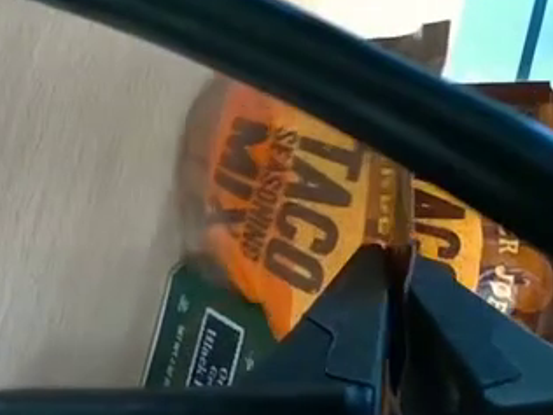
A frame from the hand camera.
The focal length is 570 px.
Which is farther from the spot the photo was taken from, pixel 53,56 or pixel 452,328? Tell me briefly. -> It would be pixel 53,56.
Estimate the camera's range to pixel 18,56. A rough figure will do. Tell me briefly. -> Approximately 6 inches.
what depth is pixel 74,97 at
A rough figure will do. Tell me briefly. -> I'd say 7 inches.
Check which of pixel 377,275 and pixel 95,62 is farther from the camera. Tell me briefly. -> Pixel 95,62 is more distant.
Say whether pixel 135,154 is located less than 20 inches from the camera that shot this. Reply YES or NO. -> YES
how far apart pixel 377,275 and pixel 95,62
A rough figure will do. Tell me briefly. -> Straight line: 5 inches.
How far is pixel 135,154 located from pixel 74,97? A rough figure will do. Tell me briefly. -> Close to 1 inch.
